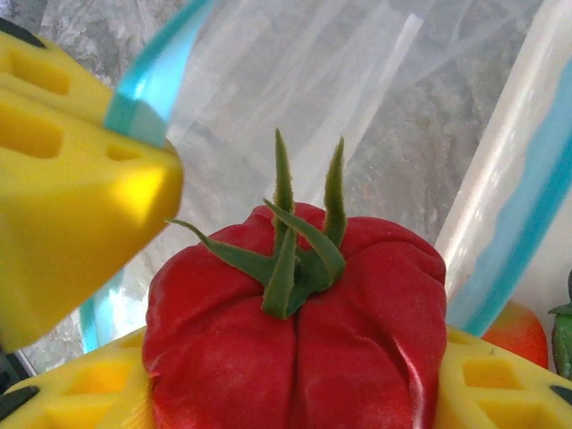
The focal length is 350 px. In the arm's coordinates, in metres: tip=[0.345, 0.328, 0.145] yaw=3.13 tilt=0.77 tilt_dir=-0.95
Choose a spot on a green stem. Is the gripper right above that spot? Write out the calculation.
Green stem: pixel (281, 290)
Spot straight below the gripper: (400, 303)
Offset right in the picture: about 0.015 m (measured in the arm's xy plane; from this camera angle, the point appears left of the landing spot)
Offset up in the picture: about 0.016 m
Picture right, in the arm's axes = (cos(yaw), sin(yaw)) = (cos(3.13), sin(3.13)) = (-1.000, 0.012)
Picture up, in the arm's axes = (-sin(yaw), cos(yaw)) = (-0.012, -1.000)
Move = offset right * picture right + offset up * picture up = 0.015 * (-1.000, 0.012) + 0.016 * (-0.012, -1.000) = (-0.015, -0.016) m
New position = tip + move = (0.345, 0.328) + (-0.015, -0.016) = (0.330, 0.312) m
Length of the move = sqrt((-0.015)^2 + (-0.016)^2) = 0.022 m
Lined up (within 0.02 m)? 0.022 >= 0.02, so no
